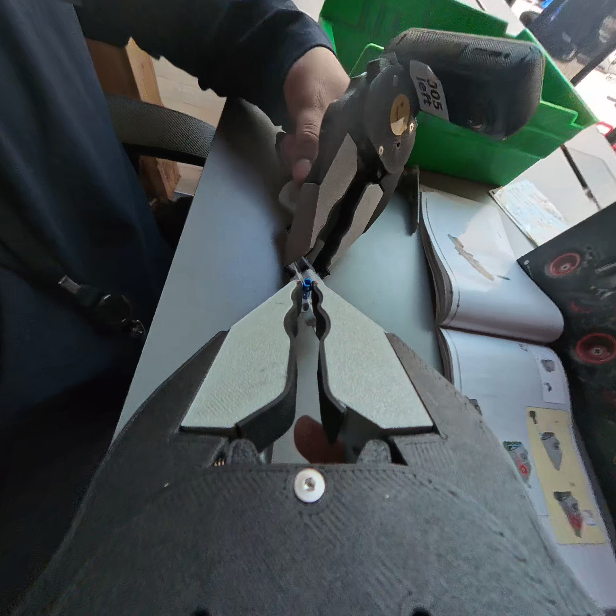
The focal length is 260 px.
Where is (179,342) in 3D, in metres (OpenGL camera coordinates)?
(-0.091, -0.024, -0.182)

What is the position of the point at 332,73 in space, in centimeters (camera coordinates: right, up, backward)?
(2.0, 19.2, -21.2)

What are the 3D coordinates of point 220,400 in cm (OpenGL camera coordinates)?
(-2.4, -2.5, -7.1)

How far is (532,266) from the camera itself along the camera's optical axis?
0.290 meters

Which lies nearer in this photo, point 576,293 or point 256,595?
point 256,595

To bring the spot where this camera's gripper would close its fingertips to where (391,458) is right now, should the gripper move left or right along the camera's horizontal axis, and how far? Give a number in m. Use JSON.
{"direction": "right", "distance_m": 0.020}

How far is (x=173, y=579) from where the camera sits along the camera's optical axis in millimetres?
39

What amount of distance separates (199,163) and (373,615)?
443 millimetres

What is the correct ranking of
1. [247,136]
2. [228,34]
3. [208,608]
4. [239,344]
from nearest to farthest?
[208,608]
[239,344]
[228,34]
[247,136]

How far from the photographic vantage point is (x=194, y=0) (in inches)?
8.83

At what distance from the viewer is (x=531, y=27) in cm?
117.6

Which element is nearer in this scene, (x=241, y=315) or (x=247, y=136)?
(x=241, y=315)

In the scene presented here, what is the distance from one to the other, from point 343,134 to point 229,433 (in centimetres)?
19.0

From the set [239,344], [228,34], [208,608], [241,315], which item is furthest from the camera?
[228,34]

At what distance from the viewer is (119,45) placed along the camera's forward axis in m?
0.264

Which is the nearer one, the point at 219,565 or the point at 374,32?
the point at 219,565

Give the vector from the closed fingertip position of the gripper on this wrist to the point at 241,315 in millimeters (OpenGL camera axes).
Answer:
(-52, -20, -49)

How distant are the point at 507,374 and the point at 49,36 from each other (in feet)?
1.379

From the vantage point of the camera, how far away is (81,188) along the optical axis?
0.196 metres

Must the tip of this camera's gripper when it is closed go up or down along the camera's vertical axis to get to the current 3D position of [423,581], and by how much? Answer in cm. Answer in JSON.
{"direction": "down", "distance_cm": 5.5}

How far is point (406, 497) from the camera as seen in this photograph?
0.158 feet

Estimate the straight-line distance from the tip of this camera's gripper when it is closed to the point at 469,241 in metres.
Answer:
0.245

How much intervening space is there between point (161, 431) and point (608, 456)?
0.338 meters

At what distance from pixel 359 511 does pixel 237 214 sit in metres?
0.241

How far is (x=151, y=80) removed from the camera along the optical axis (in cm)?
82.3

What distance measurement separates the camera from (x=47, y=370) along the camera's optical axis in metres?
0.193

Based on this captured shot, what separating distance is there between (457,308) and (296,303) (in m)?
0.177
